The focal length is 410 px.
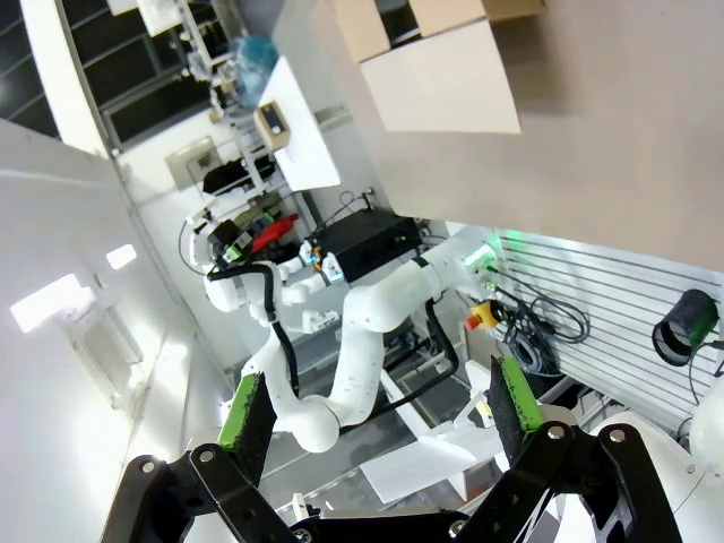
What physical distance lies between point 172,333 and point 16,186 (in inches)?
98.08

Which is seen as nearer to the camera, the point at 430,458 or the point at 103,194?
the point at 430,458

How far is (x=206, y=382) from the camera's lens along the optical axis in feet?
15.625

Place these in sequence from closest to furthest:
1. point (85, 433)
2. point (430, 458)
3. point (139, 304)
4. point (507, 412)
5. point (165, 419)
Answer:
1. point (507, 412)
2. point (430, 458)
3. point (85, 433)
4. point (165, 419)
5. point (139, 304)

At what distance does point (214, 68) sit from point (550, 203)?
452.7cm

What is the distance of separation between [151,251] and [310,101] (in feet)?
13.466

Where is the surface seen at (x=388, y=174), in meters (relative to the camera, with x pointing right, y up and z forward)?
(0.066, 0.265, 1.019)

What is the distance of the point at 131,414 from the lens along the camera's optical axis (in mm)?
2516

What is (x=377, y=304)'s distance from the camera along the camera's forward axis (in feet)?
2.971

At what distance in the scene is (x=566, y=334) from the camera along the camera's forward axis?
896 millimetres

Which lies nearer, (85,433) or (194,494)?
(194,494)

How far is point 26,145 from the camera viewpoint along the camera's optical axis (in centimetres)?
252.5

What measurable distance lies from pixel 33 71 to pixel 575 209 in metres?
5.511

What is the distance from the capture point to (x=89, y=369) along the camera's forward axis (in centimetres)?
228.5

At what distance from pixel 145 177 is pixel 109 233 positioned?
52.93 inches

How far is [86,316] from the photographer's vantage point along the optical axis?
8.419ft

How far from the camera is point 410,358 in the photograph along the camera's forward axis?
13.064 ft

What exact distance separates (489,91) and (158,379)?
12.020 ft

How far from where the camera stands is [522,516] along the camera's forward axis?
69mm

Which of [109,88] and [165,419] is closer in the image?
[165,419]

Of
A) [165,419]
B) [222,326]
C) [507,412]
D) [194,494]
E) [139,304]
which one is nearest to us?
[194,494]

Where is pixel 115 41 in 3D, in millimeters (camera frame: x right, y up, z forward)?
(-3077, 2976, 3867)

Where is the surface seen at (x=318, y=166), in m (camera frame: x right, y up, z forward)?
(-0.197, 0.504, 1.790)
